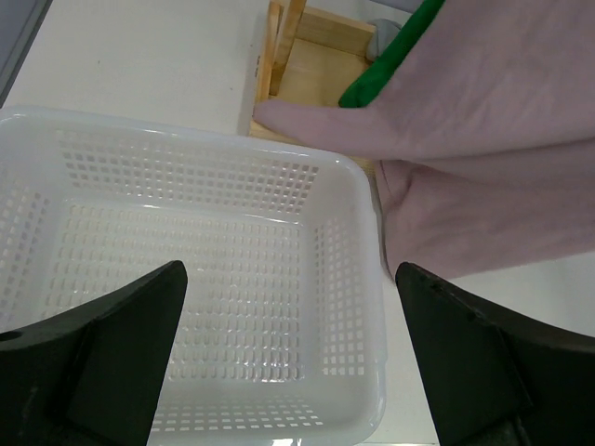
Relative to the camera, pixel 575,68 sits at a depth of 27.9 centimetres.
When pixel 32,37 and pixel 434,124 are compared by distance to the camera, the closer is pixel 434,124.
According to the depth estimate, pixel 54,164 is 34.4 centimetres from the camera.
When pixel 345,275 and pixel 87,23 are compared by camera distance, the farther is pixel 87,23.
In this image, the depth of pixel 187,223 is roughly 40.9 centimetres.
